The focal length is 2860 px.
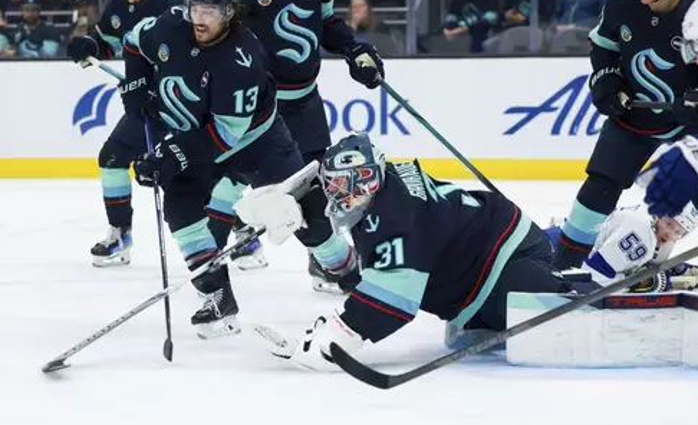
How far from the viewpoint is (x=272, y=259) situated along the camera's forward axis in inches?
484

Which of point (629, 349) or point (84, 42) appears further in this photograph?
point (84, 42)

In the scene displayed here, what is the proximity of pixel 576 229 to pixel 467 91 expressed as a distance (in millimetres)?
7163

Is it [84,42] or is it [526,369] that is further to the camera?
[84,42]

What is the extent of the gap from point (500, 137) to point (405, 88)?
0.66 metres

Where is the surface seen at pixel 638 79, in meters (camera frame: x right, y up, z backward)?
(0.99, 0.45, -9.77)

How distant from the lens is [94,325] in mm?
9424

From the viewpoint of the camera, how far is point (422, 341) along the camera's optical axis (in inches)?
342

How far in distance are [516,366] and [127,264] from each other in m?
4.39

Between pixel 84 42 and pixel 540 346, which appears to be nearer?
pixel 540 346

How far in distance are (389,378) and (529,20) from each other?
10707 mm

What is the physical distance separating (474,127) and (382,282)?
9.89 m

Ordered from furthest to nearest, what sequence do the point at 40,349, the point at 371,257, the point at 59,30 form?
the point at 59,30 → the point at 40,349 → the point at 371,257

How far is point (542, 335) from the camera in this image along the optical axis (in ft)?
25.3

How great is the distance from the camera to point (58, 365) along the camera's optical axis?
25.8ft

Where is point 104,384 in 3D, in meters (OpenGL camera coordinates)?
(-0.65, -0.46, -7.61)

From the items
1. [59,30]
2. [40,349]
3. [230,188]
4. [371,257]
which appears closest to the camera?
[371,257]

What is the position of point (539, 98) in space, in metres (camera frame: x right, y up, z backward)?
(1.12, 0.67, -16.90)

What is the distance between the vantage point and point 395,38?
1767 cm

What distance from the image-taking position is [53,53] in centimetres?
1809

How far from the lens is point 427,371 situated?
264 inches

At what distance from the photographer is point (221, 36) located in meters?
8.74

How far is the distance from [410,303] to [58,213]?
802cm
